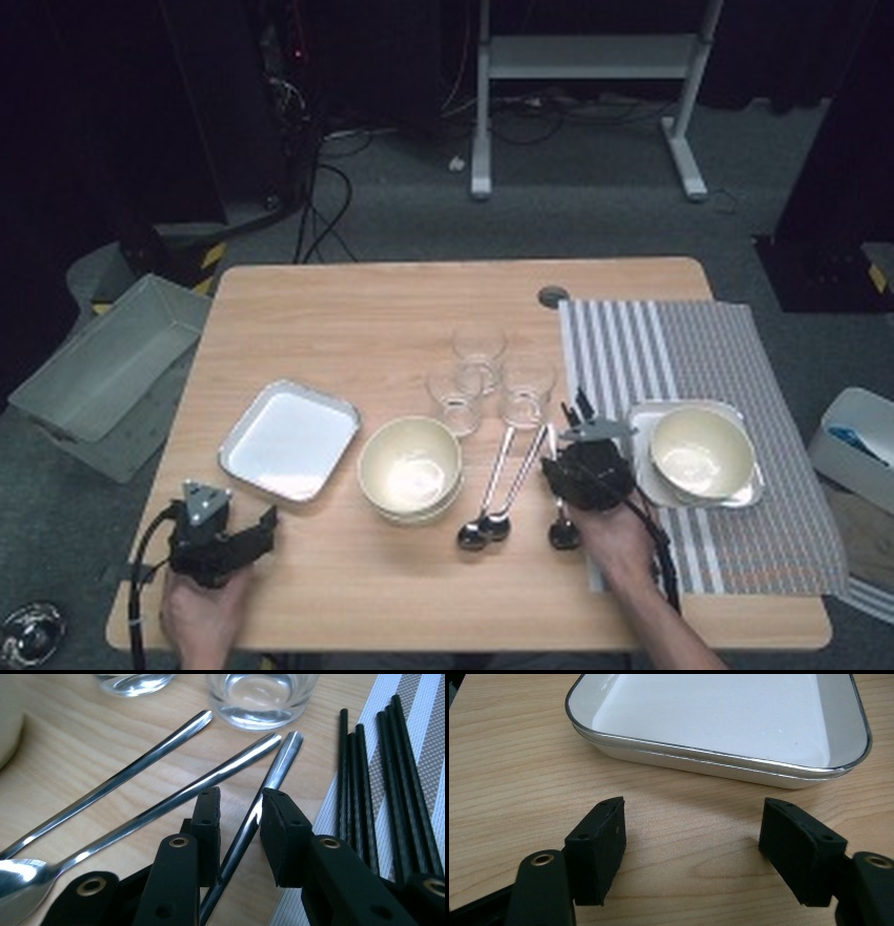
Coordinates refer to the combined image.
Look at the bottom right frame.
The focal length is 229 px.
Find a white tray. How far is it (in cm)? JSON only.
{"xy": [721, 721], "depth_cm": 14.2}
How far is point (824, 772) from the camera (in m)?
0.10
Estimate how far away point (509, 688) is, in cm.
16.6
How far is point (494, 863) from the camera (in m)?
0.10
